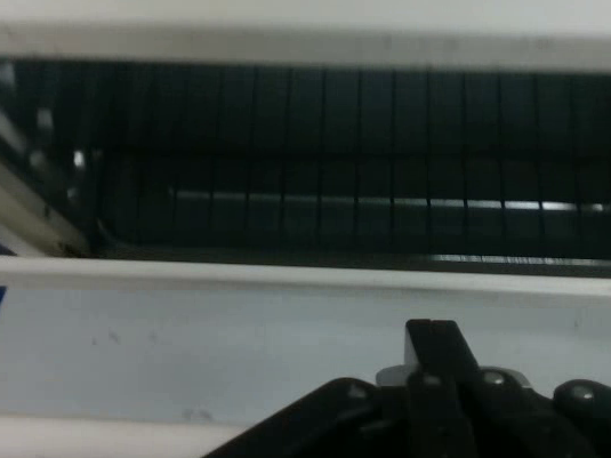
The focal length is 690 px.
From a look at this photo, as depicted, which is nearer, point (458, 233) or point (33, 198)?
point (33, 198)

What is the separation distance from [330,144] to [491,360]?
0.569 ft

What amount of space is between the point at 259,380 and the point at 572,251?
0.211 meters

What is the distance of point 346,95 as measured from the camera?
1.464ft

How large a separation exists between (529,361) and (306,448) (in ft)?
1.171

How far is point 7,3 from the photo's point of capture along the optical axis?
0.182 m

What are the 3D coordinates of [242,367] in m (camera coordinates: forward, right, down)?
(0.450, -0.041, 0.090)

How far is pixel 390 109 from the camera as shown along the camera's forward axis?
44.3 cm

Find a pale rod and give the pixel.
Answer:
[69,446]

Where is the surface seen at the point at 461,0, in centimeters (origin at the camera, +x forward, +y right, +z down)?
(17.6, 4.0, -5.8)

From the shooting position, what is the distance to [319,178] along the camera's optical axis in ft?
1.465

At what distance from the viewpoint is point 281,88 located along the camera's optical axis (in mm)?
447

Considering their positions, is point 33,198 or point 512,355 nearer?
point 33,198

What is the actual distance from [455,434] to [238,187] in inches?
13.62

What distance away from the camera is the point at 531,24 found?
0.173 meters

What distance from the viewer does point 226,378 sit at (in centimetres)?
44.8

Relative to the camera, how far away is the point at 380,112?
0.443m
